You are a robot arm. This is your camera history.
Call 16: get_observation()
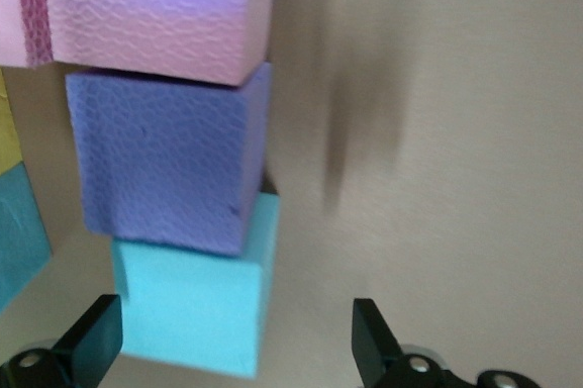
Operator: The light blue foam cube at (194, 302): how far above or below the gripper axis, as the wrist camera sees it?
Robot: up by 0.010 meters
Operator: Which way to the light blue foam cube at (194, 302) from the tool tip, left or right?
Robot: left
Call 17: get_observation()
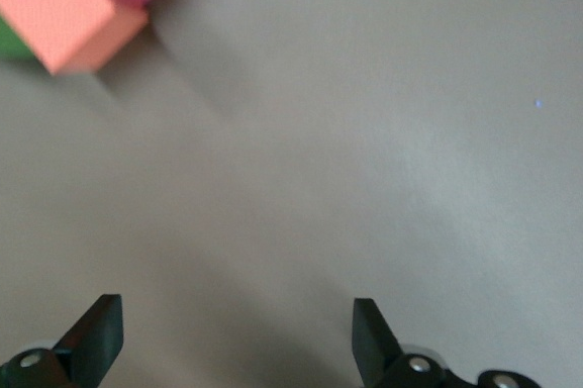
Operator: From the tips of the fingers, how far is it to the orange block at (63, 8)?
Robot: 0.211 meters
